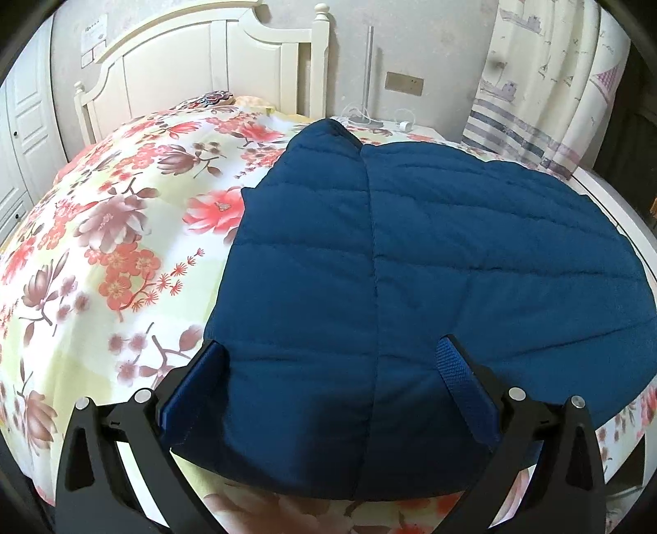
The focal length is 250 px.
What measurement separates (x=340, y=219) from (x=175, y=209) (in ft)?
0.543

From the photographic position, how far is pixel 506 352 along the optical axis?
0.107m

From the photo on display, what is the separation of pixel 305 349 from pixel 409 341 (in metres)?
0.049

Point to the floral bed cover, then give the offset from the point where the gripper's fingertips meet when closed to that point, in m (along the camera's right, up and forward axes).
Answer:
(123, 230), offset (-0.179, 0.070, 0.033)

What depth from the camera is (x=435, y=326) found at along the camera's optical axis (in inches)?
4.73

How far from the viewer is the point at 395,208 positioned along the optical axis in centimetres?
16.7

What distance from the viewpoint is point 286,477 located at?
0.077 meters

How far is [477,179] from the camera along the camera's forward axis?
186 mm

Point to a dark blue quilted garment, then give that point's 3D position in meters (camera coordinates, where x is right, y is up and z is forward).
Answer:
(411,263), at (0.047, 0.005, 0.143)

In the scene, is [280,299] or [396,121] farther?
[396,121]

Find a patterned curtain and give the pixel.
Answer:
[546,82]

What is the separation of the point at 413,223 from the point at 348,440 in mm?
132

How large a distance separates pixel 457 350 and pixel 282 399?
77 millimetres

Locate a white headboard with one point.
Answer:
[197, 62]

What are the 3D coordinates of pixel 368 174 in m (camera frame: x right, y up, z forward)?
(0.030, 0.076, 0.188)

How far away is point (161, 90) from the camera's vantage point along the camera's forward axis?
0.809 metres

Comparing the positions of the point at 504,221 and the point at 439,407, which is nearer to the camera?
the point at 439,407

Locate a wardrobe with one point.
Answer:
(25, 123)

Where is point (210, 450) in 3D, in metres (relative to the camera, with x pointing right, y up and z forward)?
(-0.054, -0.082, 0.084)

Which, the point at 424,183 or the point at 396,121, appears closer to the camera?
the point at 424,183

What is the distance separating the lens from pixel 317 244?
0.146m

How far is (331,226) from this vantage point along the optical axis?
15.4 centimetres
